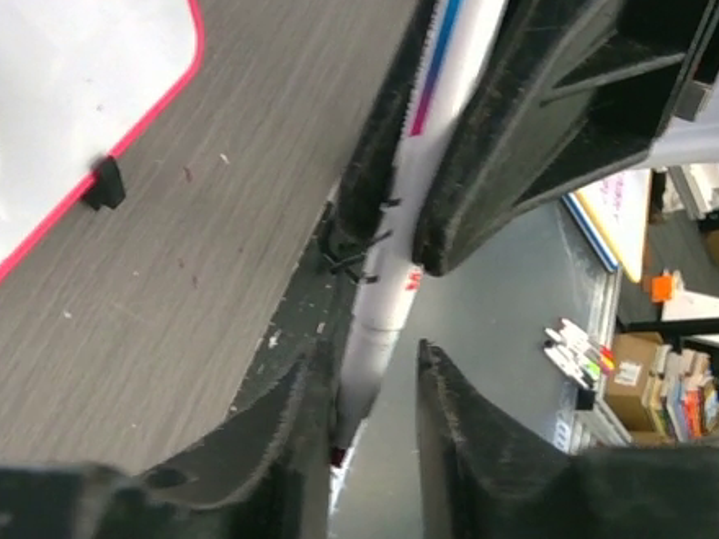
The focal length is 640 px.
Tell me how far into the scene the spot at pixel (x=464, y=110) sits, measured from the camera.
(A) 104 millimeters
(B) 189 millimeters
A
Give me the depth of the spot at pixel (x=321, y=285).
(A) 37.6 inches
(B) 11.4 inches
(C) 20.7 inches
C
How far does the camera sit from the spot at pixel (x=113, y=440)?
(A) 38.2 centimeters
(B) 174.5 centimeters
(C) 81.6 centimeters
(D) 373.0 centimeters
A
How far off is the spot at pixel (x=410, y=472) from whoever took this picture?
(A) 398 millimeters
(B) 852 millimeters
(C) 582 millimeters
C
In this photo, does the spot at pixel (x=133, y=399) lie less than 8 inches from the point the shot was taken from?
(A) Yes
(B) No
B
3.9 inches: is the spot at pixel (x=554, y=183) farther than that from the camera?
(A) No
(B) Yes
B
